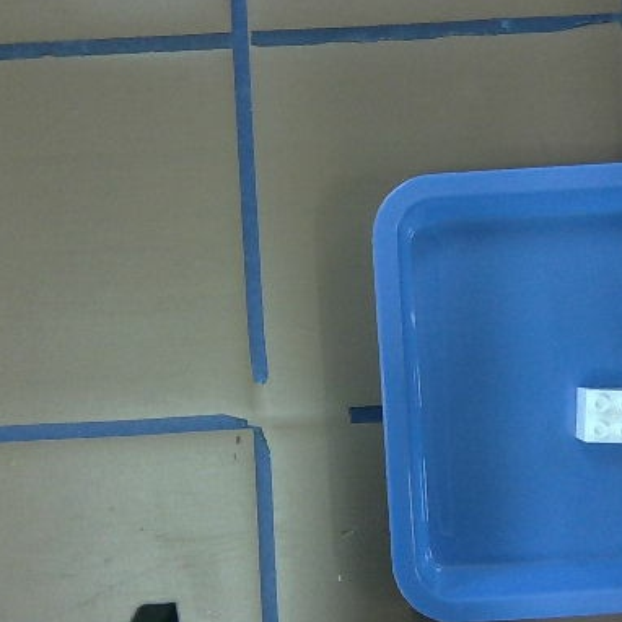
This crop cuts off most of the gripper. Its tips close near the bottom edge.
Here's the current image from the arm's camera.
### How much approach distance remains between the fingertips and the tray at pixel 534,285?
I'd say 32.2 cm.

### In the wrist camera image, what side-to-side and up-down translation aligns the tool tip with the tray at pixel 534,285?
Translate 10.0 cm to the right and 5.7 cm up.

